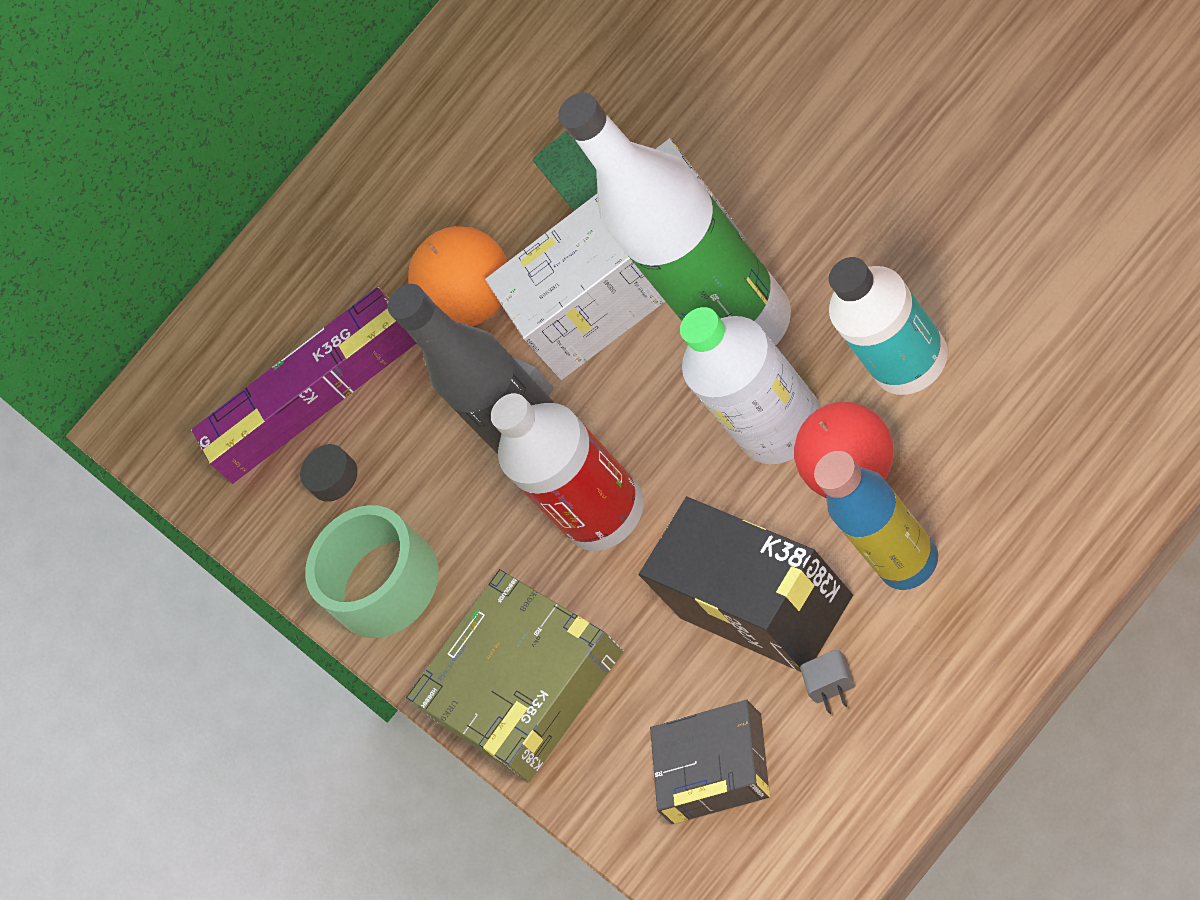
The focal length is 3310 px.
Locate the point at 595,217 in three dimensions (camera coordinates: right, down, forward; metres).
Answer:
(-0.004, -0.183, 2.603)

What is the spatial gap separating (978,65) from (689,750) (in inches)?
23.95

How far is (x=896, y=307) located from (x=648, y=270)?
0.622ft

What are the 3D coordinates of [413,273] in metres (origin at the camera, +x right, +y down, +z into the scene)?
(-0.150, -0.142, 2.659)

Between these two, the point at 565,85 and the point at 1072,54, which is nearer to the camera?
the point at 1072,54

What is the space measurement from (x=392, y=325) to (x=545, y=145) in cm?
20.8

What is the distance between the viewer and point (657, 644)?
8.094ft

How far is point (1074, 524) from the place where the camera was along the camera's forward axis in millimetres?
2358

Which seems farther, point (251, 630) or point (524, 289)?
point (251, 630)

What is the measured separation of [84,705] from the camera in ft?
11.571

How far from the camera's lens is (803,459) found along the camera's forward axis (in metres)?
2.416

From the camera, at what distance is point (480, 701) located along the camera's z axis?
2469mm

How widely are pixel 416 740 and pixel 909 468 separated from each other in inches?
39.38

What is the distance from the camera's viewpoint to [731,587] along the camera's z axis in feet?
7.767

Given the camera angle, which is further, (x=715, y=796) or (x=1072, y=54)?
(x=1072, y=54)

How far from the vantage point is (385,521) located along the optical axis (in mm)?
2588

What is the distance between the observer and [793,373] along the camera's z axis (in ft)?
8.078

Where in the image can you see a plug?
[827,677]
